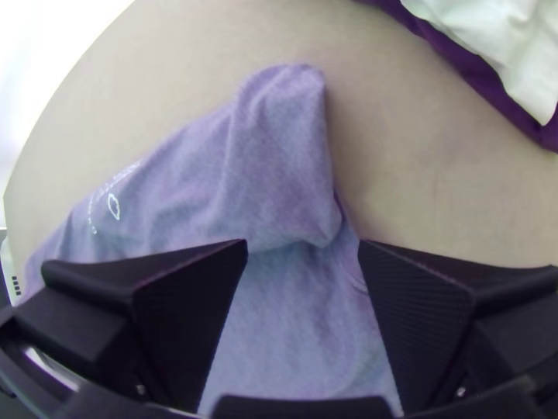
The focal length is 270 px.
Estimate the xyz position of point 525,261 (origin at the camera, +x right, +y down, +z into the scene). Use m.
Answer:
(0.169, 0.044, 0.124)

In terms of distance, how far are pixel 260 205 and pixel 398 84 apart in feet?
0.383

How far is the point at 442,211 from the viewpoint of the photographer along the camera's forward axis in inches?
5.66

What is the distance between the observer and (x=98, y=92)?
244mm

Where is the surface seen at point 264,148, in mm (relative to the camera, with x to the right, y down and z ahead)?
(-7, -30, 132)

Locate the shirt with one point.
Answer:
(272,164)

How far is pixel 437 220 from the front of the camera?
0.145 m

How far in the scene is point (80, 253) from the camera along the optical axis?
0.237 metres

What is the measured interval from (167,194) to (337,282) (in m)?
0.126

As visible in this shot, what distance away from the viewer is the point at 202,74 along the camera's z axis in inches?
7.57

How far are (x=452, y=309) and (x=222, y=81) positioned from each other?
20.2cm

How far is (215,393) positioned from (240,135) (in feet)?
0.790

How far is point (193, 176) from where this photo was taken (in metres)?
0.160

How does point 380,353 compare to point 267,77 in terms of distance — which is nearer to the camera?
point 267,77

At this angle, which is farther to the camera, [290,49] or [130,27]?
[130,27]

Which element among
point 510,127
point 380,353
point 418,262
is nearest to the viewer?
point 418,262

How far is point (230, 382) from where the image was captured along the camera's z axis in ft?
0.675

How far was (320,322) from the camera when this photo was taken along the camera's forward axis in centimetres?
17.4
